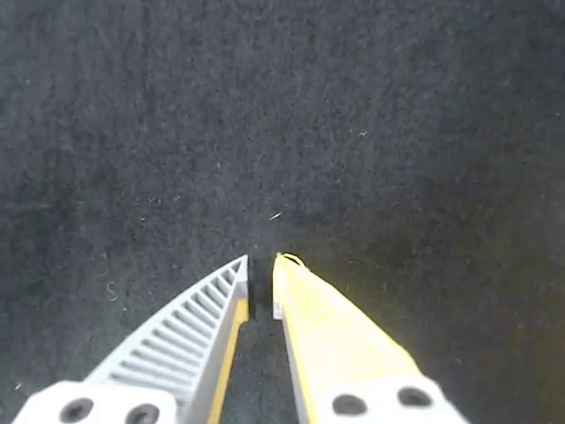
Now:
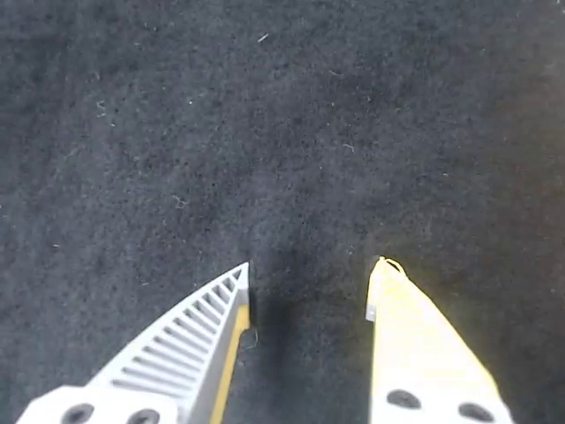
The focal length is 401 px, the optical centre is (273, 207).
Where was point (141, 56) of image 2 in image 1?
[150, 234]
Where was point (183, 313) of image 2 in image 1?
on the gripper
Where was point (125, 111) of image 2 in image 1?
[137, 293]
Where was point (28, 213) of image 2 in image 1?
hidden
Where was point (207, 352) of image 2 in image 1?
on the gripper
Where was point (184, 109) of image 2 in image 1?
hidden
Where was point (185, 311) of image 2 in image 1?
on the gripper
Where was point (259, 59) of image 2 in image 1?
[271, 239]
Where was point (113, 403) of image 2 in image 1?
on the gripper
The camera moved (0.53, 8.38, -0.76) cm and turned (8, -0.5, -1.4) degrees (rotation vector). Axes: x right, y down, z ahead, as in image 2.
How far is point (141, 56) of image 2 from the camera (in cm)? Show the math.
Same point in image 1: (150, 234)
Lens distortion: small
Without the rotation = (150, 234) rotated by (-8, 0.5, 1.4) degrees = (150, 288)
Parallax in y = 288 - 56 = 232 px
Pixels from centre = 288 - 207 = 81 px
Depth = (focal length * move down - pixels from centre * move ahead) / parallax = (401 * 8.38 - 81 * (-0.76)) / 232 = (3360.38 - (-61.56)) / 232 = 3421.94 / 232 = 14.7 cm
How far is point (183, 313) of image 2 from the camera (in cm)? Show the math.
Same point in image 1: it moves with the camera, so can't triangulate
Depth by eye ≈ 10.0 cm
